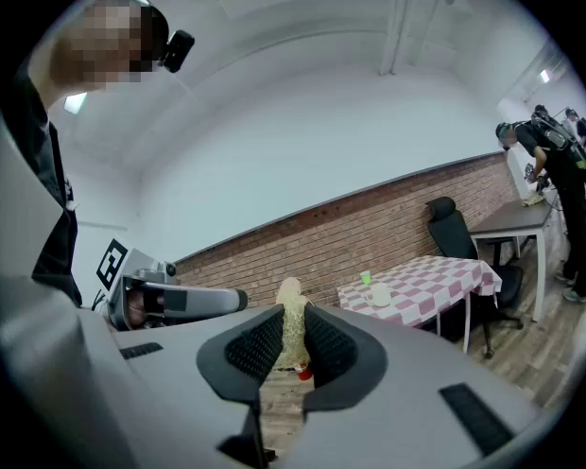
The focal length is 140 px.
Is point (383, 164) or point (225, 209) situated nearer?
point (383, 164)

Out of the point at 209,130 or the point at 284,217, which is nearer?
the point at 284,217

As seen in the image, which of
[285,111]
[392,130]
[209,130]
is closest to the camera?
[392,130]

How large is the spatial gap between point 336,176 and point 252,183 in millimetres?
705

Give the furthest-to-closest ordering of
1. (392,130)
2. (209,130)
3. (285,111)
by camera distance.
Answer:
(209,130), (285,111), (392,130)

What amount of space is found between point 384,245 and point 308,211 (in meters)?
0.713

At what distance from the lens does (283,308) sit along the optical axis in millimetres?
100

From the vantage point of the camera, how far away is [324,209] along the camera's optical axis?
121.0cm

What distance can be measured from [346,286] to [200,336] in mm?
1196

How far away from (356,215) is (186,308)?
1245mm

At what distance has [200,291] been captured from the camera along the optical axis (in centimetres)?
11.9

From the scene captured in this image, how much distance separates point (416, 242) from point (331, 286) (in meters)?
0.848

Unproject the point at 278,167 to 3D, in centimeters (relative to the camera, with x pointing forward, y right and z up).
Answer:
(115.1, -12.5, 57.0)

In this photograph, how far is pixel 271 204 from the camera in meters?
1.146

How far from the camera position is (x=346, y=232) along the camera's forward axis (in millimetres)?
1157

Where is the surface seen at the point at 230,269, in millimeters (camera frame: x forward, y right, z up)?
(1371, -643, -354)

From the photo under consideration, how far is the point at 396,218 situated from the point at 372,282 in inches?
23.22

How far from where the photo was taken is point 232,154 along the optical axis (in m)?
1.244

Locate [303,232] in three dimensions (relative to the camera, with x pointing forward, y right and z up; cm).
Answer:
(123.5, 9.5, 2.0)

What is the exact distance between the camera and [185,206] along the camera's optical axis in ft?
4.388

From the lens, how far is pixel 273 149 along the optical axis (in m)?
1.168

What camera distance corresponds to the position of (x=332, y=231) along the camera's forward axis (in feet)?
3.881
